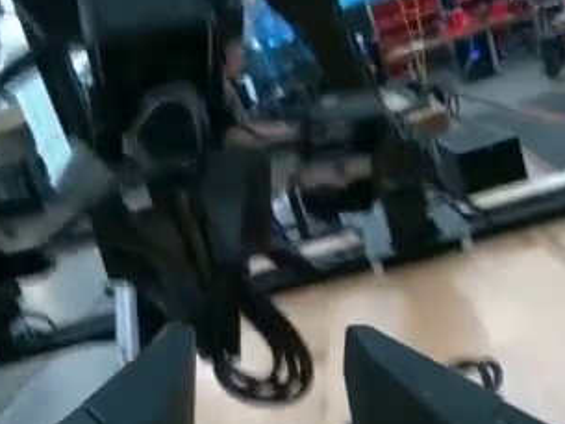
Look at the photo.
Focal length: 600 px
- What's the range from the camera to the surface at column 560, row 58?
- roughly 210.5 in
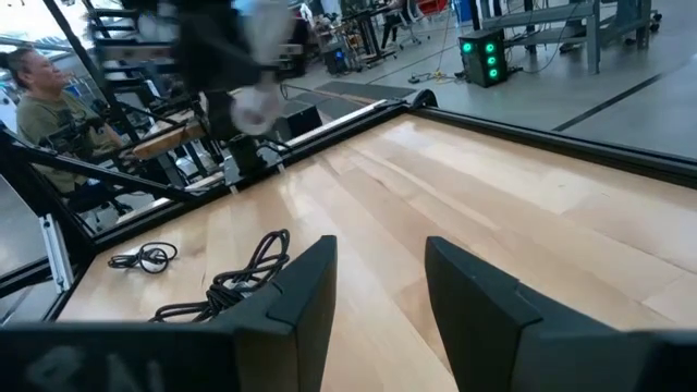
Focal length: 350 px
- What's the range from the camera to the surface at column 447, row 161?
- roughly 20.7 in
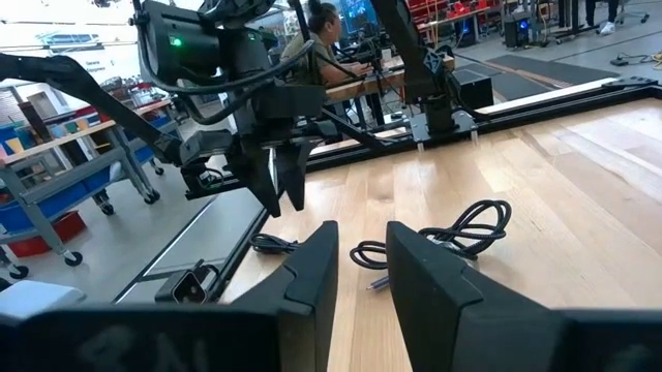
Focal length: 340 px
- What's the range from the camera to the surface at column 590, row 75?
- roughly 120.9 in
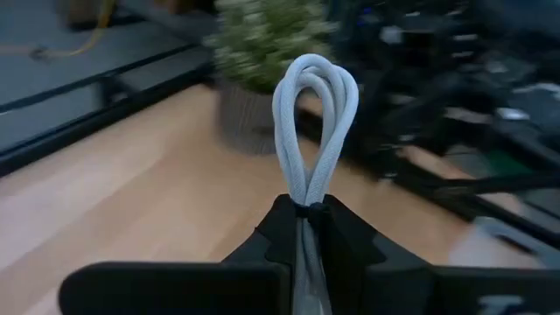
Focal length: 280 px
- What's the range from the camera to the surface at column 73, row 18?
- roughly 104.5 in
